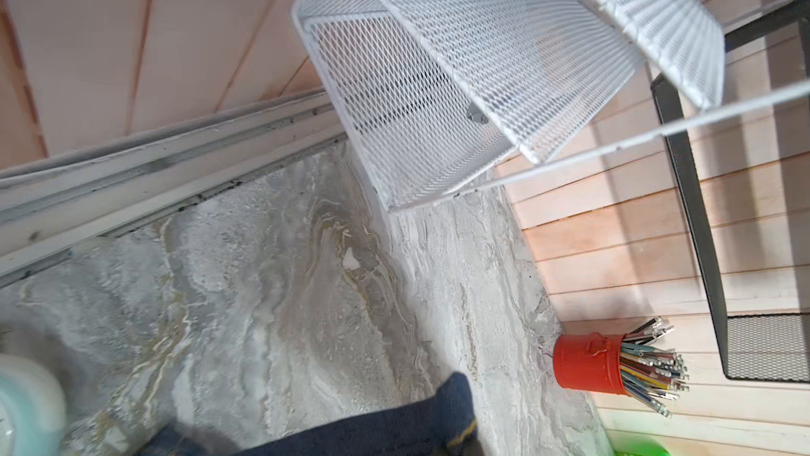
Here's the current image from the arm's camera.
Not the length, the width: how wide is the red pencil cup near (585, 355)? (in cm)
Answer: Approx. 10.8 cm
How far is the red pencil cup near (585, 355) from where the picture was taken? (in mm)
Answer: Approx. 572 mm
